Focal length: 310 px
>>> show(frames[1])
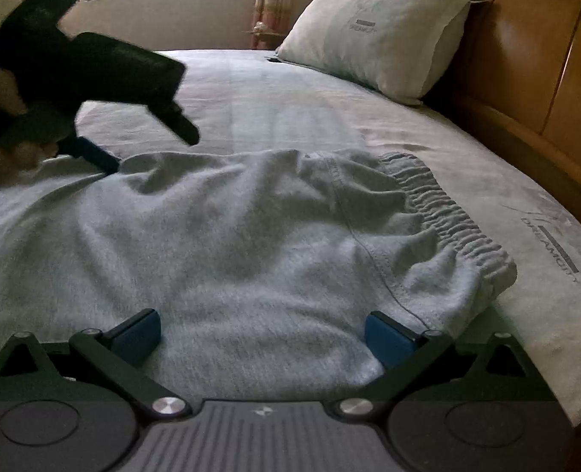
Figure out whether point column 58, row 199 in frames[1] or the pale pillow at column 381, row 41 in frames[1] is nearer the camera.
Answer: Point column 58, row 199 in frames[1].
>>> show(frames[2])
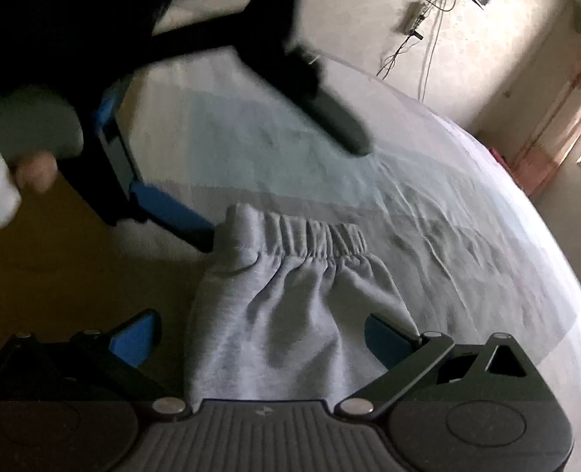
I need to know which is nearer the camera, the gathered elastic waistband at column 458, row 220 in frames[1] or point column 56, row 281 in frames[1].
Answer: Point column 56, row 281 in frames[1].
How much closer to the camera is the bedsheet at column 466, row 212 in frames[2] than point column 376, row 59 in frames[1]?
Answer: 15.5 centimetres.
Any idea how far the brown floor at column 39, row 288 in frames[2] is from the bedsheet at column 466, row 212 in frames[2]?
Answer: 58.1 centimetres.
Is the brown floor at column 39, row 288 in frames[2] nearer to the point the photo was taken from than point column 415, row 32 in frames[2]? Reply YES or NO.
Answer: YES.
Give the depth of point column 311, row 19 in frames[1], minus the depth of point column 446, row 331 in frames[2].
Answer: 59.5 centimetres.
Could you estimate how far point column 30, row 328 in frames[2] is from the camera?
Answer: 11.7 centimetres.
